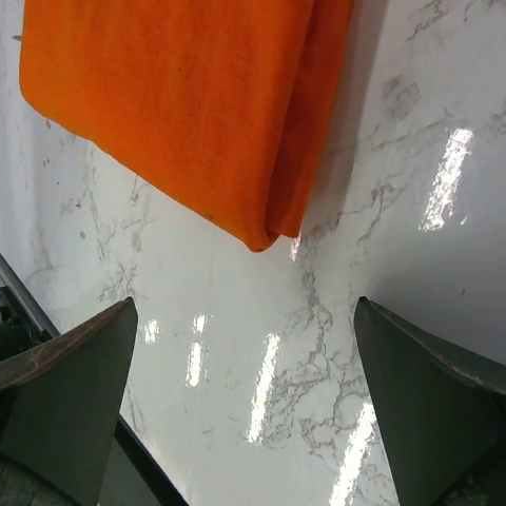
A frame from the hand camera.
Robot, how far forward along the gripper's pointing direction is the orange cloth at (207,95) from your fingertips, in meters?
Approx. 0.056 metres

Left of the end effector or right of it, where's the orange cloth at (207,95)?
Left

